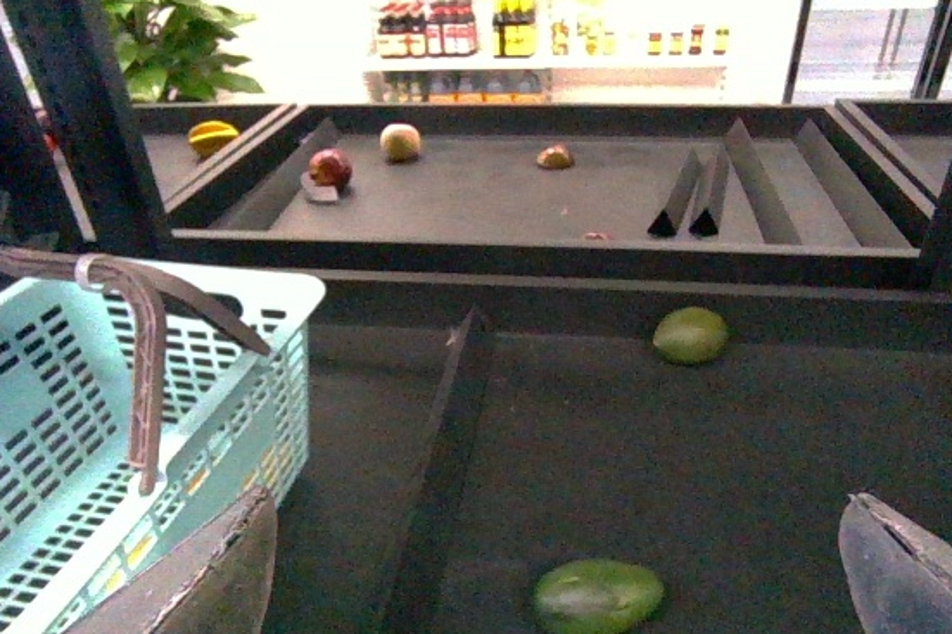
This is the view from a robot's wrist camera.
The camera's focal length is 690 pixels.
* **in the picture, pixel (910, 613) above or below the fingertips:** below
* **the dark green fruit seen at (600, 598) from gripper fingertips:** 45 centimeters
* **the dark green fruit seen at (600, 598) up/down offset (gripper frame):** 34 centimeters down
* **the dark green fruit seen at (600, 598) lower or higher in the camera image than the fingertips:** lower
